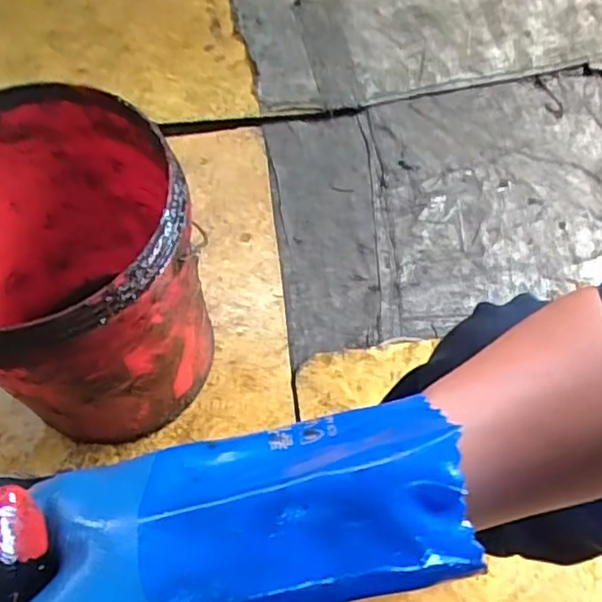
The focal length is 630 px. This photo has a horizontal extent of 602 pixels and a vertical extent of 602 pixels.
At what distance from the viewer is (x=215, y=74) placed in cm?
115.4

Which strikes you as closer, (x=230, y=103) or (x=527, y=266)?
(x=527, y=266)

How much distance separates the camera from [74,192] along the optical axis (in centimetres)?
81.7

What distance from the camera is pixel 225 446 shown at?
0.253 m

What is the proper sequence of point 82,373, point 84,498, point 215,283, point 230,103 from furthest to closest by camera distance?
1. point 230,103
2. point 215,283
3. point 82,373
4. point 84,498

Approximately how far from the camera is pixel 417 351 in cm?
85.6

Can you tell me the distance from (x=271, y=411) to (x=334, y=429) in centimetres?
57.5

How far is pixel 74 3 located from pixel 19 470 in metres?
0.989

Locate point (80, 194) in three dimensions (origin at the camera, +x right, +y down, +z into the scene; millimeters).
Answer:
(-287, -136, 820)

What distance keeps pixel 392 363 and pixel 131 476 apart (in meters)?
0.634

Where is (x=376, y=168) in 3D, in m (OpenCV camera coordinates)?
(0.118, -0.207, 1.016)

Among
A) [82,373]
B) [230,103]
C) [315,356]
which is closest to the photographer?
[82,373]

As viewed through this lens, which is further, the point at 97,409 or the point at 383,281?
the point at 383,281

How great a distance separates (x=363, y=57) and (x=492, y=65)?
0.221 m

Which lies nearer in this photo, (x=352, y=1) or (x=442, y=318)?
(x=442, y=318)

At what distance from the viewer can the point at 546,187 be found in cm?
98.6

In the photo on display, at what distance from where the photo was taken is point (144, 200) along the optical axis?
81.6cm

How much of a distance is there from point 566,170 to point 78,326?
792 mm

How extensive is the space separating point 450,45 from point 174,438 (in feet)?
2.631

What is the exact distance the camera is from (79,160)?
78.0 centimetres

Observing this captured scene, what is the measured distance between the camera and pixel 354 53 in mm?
1124

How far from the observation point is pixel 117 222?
0.864 meters

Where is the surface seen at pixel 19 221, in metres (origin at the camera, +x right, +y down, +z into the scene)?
(-0.372, -0.103, 0.826)
